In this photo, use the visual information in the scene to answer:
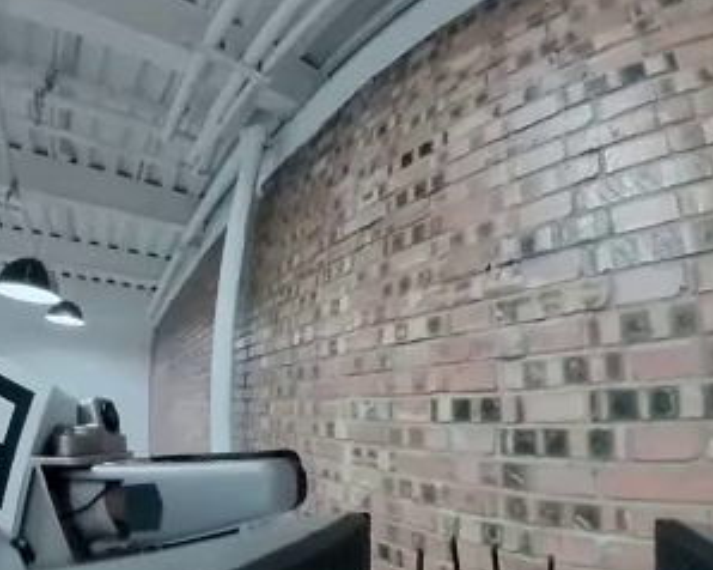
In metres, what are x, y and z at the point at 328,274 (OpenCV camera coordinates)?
(-0.088, -0.034, 1.214)

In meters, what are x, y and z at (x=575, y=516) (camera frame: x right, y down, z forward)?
(0.314, 0.363, 0.415)

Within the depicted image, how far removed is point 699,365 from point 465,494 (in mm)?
491

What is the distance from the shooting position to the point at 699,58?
394mm

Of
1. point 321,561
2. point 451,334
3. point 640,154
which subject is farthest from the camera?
point 451,334

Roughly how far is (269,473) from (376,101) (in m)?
1.309

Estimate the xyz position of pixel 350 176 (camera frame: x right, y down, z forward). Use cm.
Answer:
(-3.0, -36.1, 124.9)

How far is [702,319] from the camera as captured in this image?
33.1 centimetres

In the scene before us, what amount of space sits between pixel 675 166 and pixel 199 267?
3.337m

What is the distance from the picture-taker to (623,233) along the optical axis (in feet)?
1.510

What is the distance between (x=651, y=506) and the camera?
322 millimetres

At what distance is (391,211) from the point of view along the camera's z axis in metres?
1.002

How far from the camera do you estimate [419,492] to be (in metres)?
0.706

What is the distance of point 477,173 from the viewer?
0.765 m

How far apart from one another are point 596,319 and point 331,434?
2.687 ft

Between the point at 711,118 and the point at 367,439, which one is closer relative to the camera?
the point at 711,118

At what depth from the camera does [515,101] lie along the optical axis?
724mm

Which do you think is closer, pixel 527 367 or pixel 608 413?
pixel 608 413

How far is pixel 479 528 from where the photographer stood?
1.837 ft

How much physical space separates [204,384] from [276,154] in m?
1.486

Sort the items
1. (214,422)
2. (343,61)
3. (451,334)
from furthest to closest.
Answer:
1. (343,61)
2. (214,422)
3. (451,334)

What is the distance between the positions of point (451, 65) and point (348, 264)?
0.644 m

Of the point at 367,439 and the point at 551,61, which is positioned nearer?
the point at 551,61
